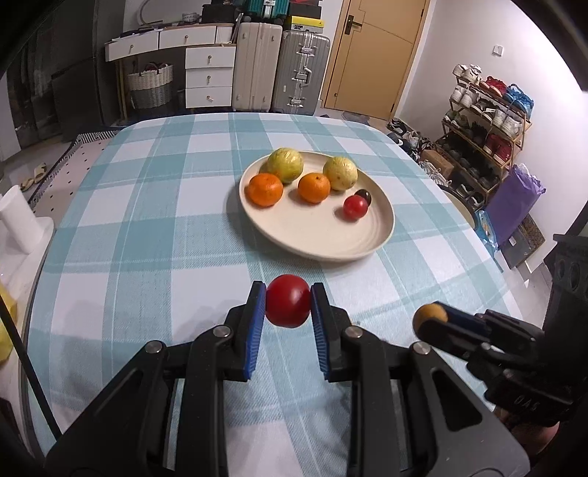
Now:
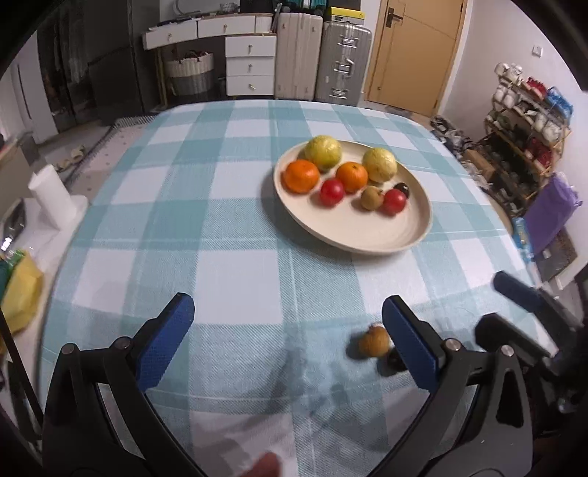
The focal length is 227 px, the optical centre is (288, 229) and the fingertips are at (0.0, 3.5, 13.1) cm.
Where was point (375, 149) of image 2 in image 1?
[335, 158]
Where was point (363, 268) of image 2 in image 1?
[332, 274]
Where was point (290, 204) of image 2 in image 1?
[256, 217]
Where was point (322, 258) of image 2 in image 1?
[292, 268]
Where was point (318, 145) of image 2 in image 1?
[280, 158]
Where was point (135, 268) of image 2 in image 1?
[109, 291]
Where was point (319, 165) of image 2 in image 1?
[281, 177]
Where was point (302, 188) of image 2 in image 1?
[267, 201]
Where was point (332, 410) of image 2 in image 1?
[322, 411]
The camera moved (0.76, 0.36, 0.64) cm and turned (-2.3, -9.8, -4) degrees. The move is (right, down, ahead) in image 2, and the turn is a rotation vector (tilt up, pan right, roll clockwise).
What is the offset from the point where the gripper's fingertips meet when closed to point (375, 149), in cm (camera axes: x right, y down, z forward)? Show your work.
In image 1: (335, 158)
Lens distortion: too large to triangulate
Depth ≈ 30.5 cm
Right of the camera ≈ 12.9 cm
Down from the camera ≈ -12.0 cm
Offset = (right, down, depth) − fingertips = (12.9, -12.0, 30.5) − (0.0, 3.5, 13.1) = (12.9, -15.5, 17.4) cm
Between the fingers? no
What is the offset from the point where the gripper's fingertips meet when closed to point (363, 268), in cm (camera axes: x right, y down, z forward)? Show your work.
In image 1: (332, 274)
Lens distortion: small
Corrected for the turn = (332, 274) rotated by (2.3, 9.8, 4) degrees = (370, 271)
Parallax in x = 370 − 363 = 7 px, too small to triangulate
Depth ≈ 23.9 cm
Right of the camera ≈ 8.3 cm
Down from the camera ≈ 4.2 cm
Offset = (right, down, depth) − fingertips = (8.3, 4.2, 23.9) − (0.0, 3.5, 13.1) = (8.3, 0.7, 10.8) cm
Between the fingers? no
